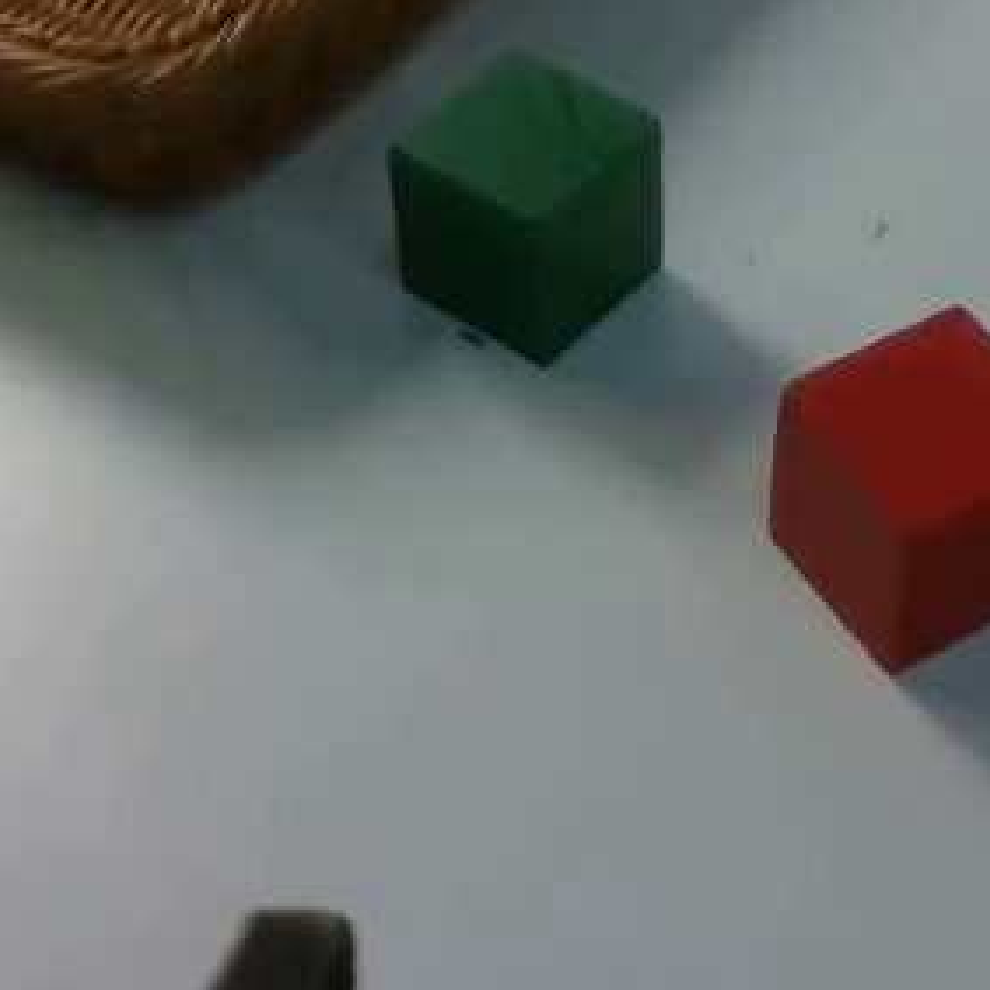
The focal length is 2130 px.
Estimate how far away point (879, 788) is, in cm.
45.4
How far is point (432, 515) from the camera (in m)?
0.51
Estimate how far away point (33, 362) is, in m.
0.55
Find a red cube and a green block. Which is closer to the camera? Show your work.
Red cube: pixel (935, 470), depth ~ 44.4 cm
Green block: pixel (529, 222), depth ~ 50.5 cm
Compare the depths: 44.4 < 50.5
Closer to the camera: red cube
